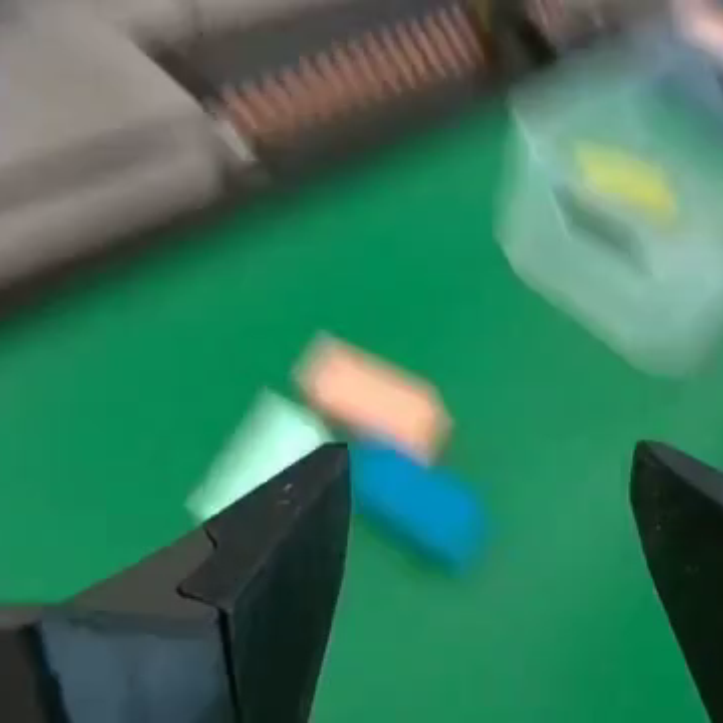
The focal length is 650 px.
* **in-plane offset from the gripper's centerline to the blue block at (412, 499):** left by 2 centimeters; down by 9 centimeters
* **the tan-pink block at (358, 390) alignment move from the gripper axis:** left by 4 centimeters; down by 5 centimeters
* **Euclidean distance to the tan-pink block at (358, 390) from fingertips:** 19 centimeters
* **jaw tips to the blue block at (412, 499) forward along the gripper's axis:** 14 centimeters
